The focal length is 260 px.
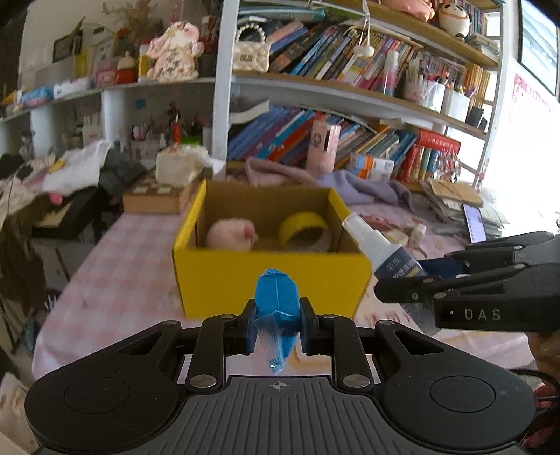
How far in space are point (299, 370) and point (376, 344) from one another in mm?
231

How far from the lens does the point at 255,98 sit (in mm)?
855

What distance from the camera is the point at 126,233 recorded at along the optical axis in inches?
18.62

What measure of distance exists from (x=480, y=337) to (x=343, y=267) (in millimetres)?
311

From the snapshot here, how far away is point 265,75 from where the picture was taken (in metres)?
0.606

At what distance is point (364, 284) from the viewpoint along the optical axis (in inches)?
12.63

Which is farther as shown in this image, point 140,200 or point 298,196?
point 140,200

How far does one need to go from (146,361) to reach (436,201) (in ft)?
2.779

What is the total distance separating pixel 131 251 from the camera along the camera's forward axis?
42.7 cm

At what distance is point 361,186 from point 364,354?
704mm

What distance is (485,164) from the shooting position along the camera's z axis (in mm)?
732

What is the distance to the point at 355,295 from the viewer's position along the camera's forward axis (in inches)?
13.01

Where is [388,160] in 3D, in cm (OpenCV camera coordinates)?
(35.3, -26.9, 77.8)

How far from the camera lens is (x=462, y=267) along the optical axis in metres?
0.163

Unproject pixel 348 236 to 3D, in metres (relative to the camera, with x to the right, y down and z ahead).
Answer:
(0.099, -0.008, 0.378)

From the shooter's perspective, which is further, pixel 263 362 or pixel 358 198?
pixel 358 198

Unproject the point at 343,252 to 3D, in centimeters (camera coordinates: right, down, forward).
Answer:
(9.7, 1.7, 39.6)

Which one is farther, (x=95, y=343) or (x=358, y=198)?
(x=358, y=198)

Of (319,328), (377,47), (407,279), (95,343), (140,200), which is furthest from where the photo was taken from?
(377,47)

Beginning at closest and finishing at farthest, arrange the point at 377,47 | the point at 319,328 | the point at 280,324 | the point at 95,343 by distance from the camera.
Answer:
the point at 319,328 → the point at 280,324 → the point at 95,343 → the point at 377,47

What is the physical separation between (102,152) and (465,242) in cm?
105.6

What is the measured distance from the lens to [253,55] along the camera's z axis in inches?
22.23

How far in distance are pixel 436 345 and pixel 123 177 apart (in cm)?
77.4
